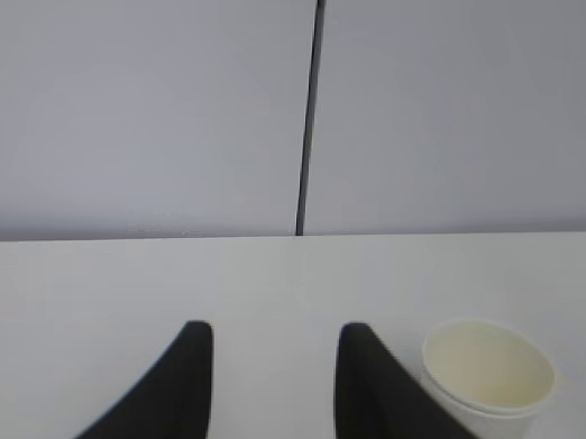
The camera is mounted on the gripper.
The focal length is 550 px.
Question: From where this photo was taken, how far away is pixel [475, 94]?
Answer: 523 millimetres

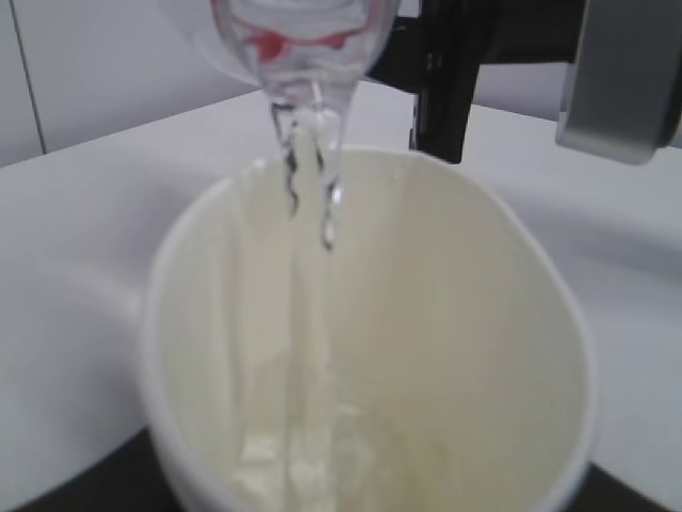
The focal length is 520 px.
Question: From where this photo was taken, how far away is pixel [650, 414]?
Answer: 204 millimetres

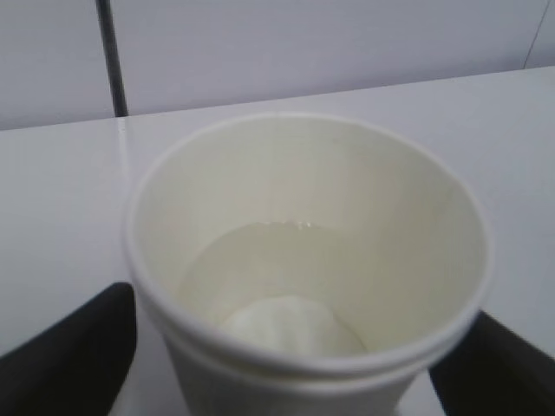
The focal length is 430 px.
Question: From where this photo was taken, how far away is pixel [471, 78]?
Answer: 385 millimetres

